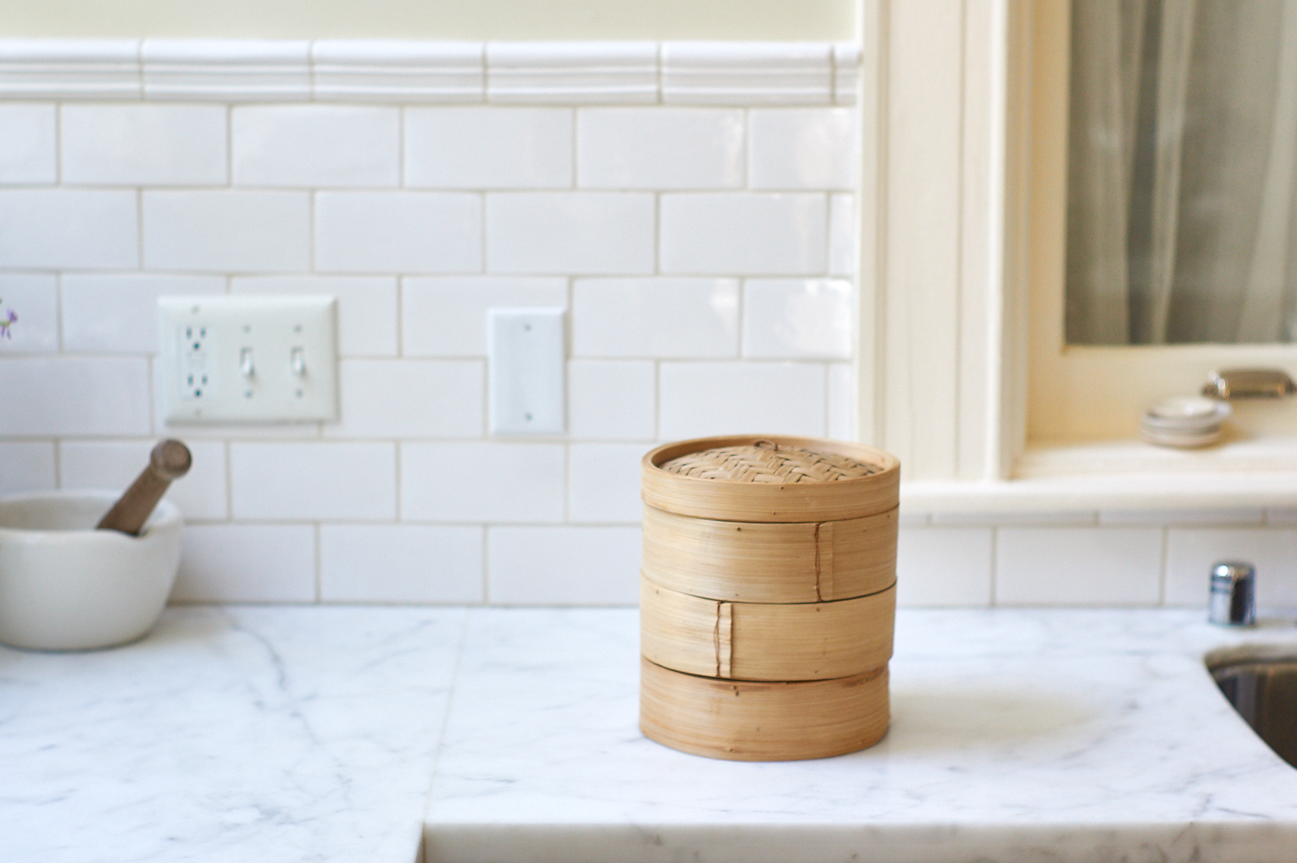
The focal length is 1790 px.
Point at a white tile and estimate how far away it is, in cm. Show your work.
Pixel: (1078, 566)
Edge pixels: (995, 566), (1161, 566)
Span in the image = 1161 - 995 = 166 px
Actual span: about 15.7 cm
Depth = focal length * actual span / span in the image = 1790 * 15.7 / 166 = 169.3 cm
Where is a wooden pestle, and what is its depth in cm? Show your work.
Pixel: (147, 489)
Edge pixels: (113, 530), (183, 444)
Span in the image = sqrt((183 - 113)^2 + (530 - 444)^2) = 111 px
Actual span: about 9.4 cm
Depth = focal length * actual span / span in the image = 1790 * 9.4 / 111 = 151.6 cm
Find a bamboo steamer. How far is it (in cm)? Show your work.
Pixel: (768, 597)
Edge pixels: (757, 758), (776, 439)
Span in the image = sqrt((776 - 757)^2 + (758 - 439)^2) = 320 px
Actual span: about 23.8 cm
Depth = focal length * actual span / span in the image = 1790 * 23.8 / 320 = 133.1 cm
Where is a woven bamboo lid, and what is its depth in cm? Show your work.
Pixel: (770, 479)
Edge pixels: (641, 474), (897, 482)
Span in the image = sqrt((897 - 641)^2 + (482 - 474)^2) = 256 px
Actual span: about 19.2 cm
Depth = focal length * actual span / span in the image = 1790 * 19.2 / 256 = 134.2 cm
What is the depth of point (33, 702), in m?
1.444
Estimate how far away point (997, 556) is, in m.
1.698
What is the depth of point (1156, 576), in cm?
170.2
